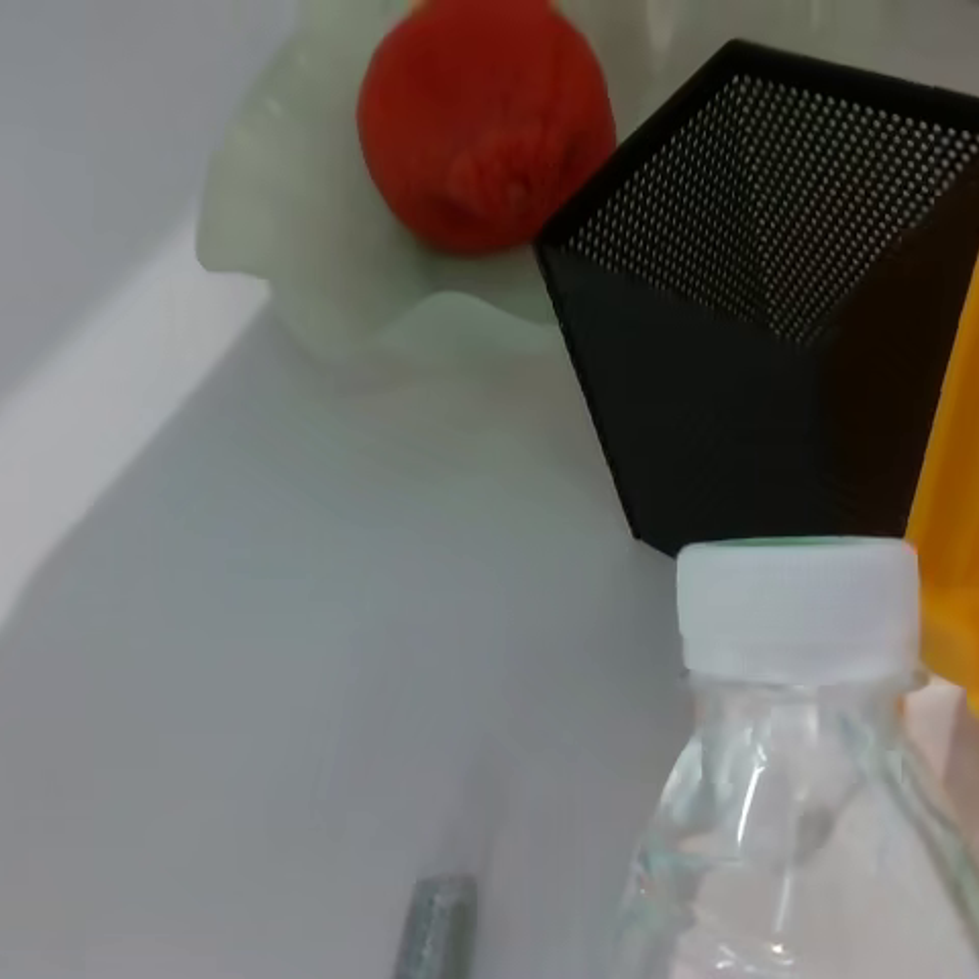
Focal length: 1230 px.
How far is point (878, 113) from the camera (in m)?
0.26
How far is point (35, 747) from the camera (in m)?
0.35
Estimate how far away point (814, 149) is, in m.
0.28
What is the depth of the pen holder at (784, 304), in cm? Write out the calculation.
Real span ≈ 12.8 cm
Edge pixels: (663, 554), (829, 61)
Span in the image = √((829 - 663)² + (554 - 61)²) = 520 px
Depth = focal length × real span / span in the image = 1230 × 12.8 / 520 = 30.3 cm
